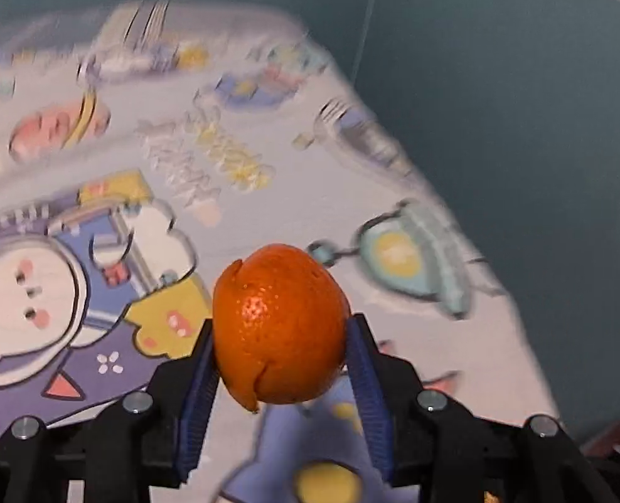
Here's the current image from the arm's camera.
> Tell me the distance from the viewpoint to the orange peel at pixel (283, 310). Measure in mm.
112 mm
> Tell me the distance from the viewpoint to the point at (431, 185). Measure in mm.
1067 mm
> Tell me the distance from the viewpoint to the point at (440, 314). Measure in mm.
332 mm
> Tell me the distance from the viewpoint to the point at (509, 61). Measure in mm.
708 mm
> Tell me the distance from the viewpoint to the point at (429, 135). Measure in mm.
1059 mm
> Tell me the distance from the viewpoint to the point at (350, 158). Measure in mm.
489 mm
